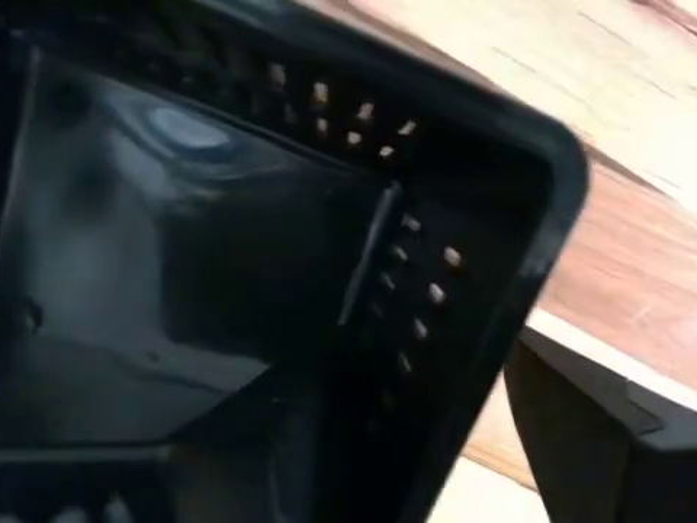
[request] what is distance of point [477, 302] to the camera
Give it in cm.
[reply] I'd estimate 7.5 centimeters.
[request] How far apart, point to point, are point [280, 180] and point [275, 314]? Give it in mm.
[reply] Approximately 37 millimeters.
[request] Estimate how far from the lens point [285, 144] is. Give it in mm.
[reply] Estimated at 121 millimeters.
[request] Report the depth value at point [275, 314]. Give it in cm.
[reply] I'd say 13.3 centimeters.
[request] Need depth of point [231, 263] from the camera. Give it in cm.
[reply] About 13.0 centimeters.
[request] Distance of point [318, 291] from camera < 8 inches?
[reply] yes
